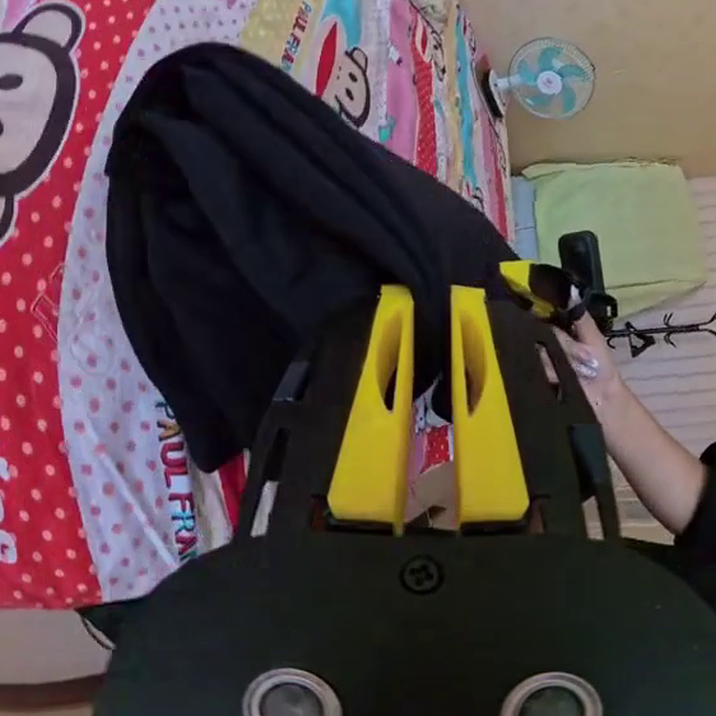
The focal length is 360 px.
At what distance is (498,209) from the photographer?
1023mm

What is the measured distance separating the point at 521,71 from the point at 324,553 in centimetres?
144.7

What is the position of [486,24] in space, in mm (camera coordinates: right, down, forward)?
(395, -1179, 864)

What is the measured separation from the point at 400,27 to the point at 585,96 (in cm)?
79.1

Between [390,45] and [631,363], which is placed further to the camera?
[631,363]

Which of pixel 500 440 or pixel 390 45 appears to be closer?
pixel 500 440

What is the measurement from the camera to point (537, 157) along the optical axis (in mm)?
1597

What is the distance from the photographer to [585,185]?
1551mm

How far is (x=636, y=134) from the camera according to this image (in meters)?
1.192

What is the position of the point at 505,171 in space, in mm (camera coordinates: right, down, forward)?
(519, -675, 1111)

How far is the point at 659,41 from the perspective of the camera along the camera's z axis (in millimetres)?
653

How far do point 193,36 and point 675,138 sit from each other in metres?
2.132

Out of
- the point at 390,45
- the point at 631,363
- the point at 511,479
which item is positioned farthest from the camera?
the point at 631,363

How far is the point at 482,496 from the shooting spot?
2.61 inches

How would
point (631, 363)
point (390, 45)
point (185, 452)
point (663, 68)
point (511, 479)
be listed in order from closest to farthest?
1. point (511, 479)
2. point (185, 452)
3. point (390, 45)
4. point (663, 68)
5. point (631, 363)

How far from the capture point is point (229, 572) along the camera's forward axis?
0.056 meters

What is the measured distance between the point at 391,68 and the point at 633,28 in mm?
1090

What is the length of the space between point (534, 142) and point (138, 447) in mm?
1984

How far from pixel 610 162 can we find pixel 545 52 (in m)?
1.044

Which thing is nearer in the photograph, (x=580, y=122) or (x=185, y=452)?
(x=185, y=452)

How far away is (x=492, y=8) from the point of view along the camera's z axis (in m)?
0.785

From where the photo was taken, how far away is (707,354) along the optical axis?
1461mm

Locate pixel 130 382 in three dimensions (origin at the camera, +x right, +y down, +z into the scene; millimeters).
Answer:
(-179, 25, 260)
